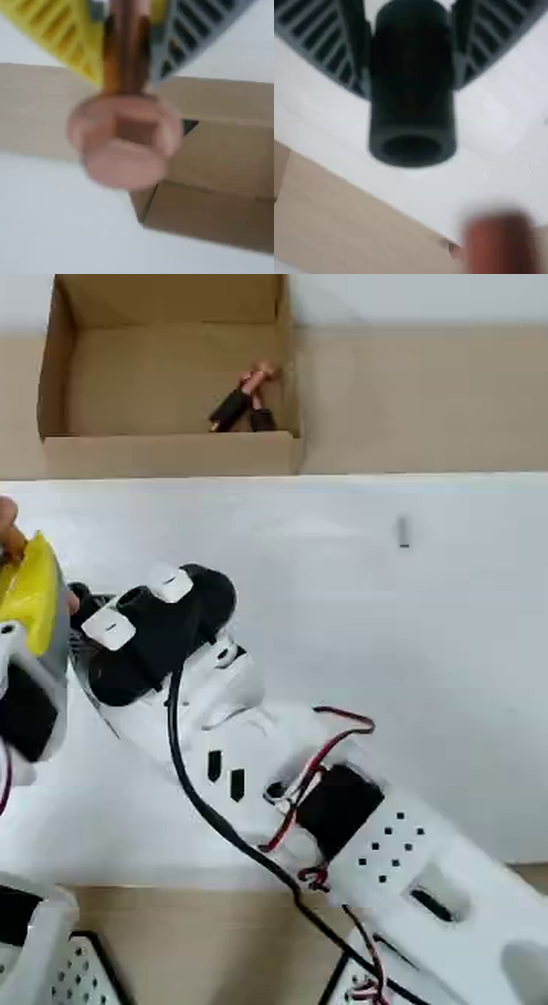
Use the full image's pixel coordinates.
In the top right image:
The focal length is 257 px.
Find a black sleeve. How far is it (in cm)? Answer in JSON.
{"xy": [412, 102], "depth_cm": 10.0}
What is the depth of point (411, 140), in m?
0.117
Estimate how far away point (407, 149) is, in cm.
11.6
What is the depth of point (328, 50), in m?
0.091
